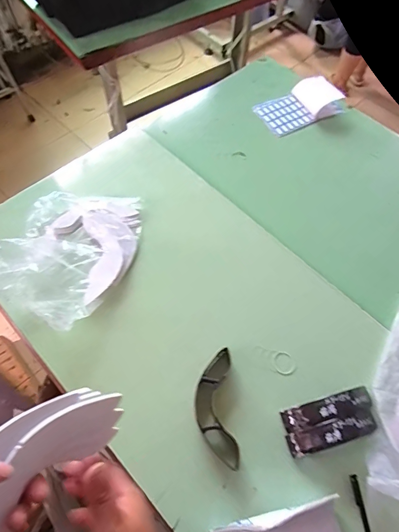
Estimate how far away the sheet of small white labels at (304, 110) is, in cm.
100.0
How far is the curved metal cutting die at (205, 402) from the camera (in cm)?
61.9
